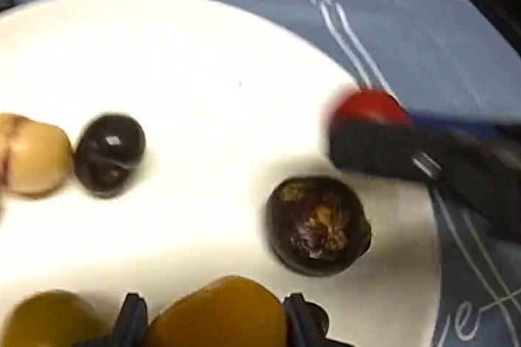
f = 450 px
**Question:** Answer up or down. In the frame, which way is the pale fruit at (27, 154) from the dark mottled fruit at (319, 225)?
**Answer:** Up

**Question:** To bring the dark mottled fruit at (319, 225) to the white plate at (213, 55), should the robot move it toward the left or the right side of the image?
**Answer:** Left

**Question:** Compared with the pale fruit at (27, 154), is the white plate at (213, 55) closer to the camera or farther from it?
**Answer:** Farther

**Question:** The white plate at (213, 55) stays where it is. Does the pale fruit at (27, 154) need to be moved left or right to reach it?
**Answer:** Right

